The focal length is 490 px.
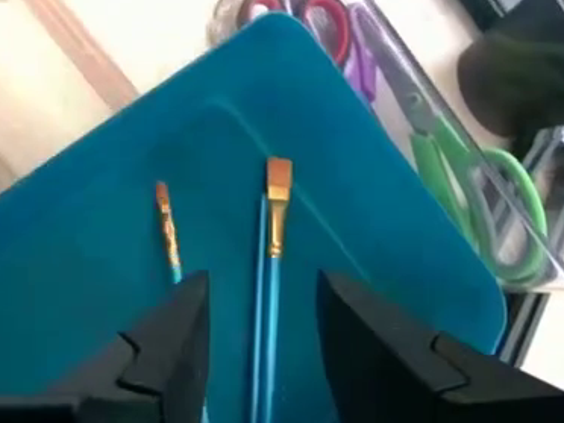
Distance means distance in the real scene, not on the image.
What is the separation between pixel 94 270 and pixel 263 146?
11.6 cm

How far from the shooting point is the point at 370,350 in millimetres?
78

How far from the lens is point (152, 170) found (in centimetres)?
23.7

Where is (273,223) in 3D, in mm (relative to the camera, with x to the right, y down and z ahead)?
(-5, 6, 262)

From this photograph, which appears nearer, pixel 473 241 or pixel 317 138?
pixel 317 138

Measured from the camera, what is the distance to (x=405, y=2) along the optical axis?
0.395 metres

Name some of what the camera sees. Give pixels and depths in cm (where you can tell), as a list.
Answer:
- blue bin [47, 260]: 19.9 cm
- clear scissors container [472, 155]

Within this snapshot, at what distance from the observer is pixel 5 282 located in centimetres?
18.8

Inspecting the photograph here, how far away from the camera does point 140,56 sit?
249 millimetres

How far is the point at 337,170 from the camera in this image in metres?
0.264

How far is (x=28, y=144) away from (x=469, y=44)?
366 millimetres

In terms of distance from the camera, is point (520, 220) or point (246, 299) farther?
point (520, 220)

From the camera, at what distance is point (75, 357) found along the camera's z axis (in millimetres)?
196

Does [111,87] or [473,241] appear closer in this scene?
[111,87]

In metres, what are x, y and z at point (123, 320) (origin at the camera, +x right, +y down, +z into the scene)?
(-0.070, 0.048, 0.211)

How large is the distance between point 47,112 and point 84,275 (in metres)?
0.076

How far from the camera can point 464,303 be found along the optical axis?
0.263 metres

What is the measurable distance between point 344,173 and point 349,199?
16mm
